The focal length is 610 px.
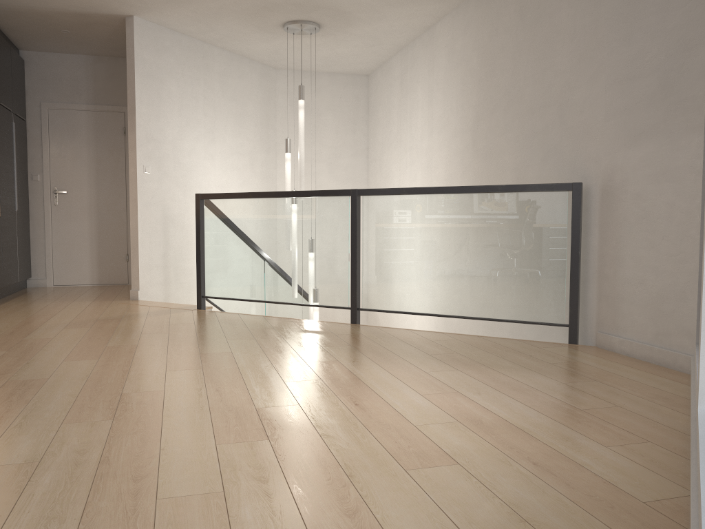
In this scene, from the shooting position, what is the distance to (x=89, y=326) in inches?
175

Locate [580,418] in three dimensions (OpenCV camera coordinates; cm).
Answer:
(88, 59, 235)

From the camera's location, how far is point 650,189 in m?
3.29

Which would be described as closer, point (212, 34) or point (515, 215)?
point (515, 215)

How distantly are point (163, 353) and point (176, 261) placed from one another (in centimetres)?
298

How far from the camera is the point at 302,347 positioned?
12.1 feet

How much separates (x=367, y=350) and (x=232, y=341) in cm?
88

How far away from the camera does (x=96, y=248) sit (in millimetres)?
7277

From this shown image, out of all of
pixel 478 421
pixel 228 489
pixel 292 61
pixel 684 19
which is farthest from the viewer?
pixel 292 61

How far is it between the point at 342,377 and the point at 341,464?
3.52 ft

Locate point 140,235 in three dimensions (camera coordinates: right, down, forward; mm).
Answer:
(-2052, -284, 5918)

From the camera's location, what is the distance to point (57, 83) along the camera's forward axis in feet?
23.1

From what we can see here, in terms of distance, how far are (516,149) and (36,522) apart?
396cm

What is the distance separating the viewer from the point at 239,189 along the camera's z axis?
283 inches

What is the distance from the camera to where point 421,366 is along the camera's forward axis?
321 cm

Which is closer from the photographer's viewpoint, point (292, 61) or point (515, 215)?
point (515, 215)

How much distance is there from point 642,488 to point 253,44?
20.0ft

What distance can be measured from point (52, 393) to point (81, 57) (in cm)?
563

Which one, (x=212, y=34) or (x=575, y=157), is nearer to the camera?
(x=575, y=157)

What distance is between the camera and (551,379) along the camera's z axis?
2.94 meters

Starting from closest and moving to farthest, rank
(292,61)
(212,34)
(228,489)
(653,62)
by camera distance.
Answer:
1. (228,489)
2. (653,62)
3. (212,34)
4. (292,61)

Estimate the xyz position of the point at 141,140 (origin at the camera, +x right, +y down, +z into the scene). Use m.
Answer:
(-2.03, -1.20, 5.88)

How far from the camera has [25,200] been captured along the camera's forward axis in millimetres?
6859
